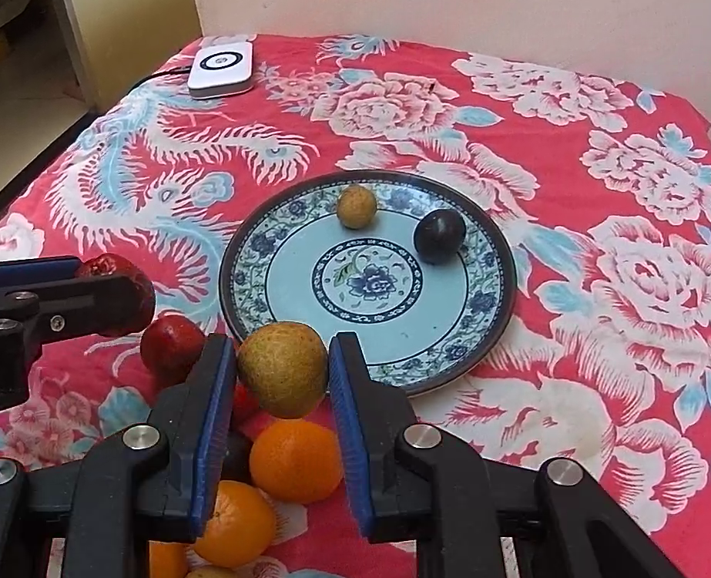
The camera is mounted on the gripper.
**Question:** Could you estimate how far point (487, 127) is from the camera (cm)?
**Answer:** Point (487, 127) sits about 34.1 cm away.

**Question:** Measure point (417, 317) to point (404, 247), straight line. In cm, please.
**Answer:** They're about 4.7 cm apart.

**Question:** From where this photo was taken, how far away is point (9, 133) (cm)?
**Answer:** About 141.3 cm from the camera.

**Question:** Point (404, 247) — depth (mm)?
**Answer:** About 258 mm from the camera.

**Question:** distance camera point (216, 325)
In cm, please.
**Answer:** Around 23.0 cm.

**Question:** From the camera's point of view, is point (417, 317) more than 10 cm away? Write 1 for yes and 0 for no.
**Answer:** 1

